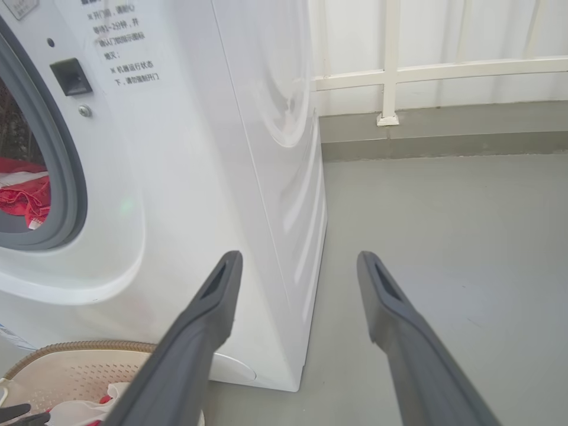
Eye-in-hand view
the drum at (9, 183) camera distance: 359mm
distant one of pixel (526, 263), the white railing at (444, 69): the white railing at (444, 69)
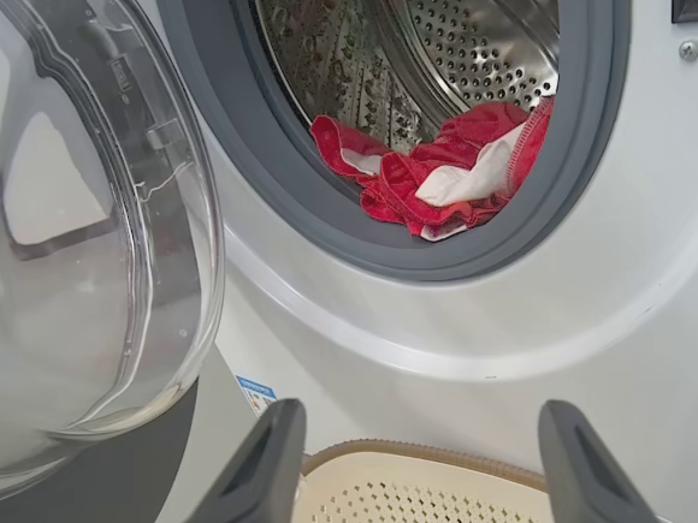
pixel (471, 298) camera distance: 395mm
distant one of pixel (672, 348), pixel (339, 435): pixel (339, 435)
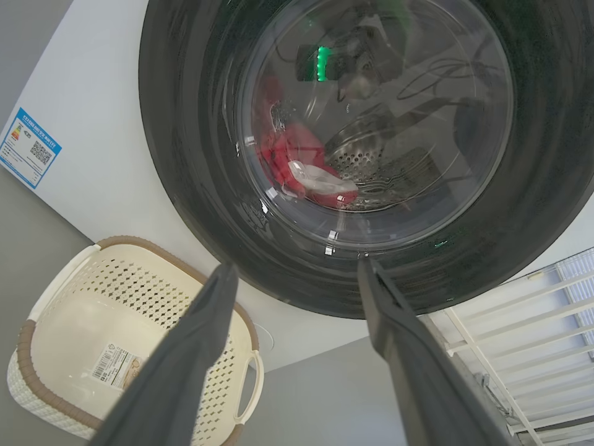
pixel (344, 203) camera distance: 427mm
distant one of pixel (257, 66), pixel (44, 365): pixel (44, 365)
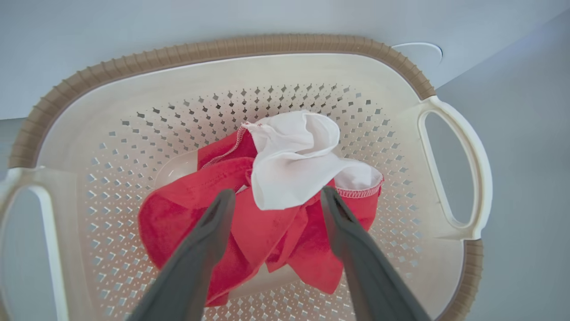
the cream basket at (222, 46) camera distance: 150mm
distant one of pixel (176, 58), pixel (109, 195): pixel (109, 195)
